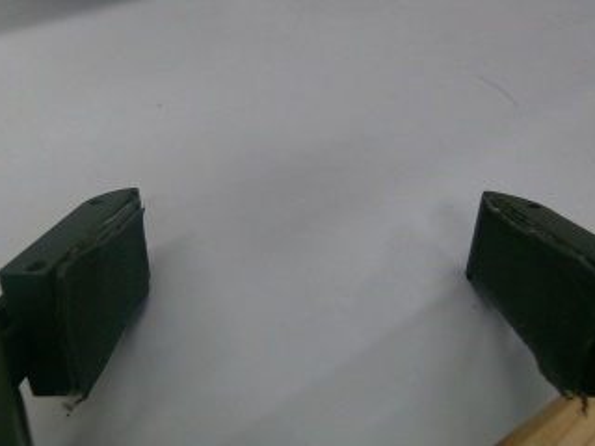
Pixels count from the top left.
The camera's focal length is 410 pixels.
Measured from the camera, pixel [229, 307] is 99mm away.
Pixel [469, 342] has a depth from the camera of 97mm.
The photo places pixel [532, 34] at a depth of 171mm.
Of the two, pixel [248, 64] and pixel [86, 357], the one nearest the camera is pixel [86, 357].
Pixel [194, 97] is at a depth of 141mm.
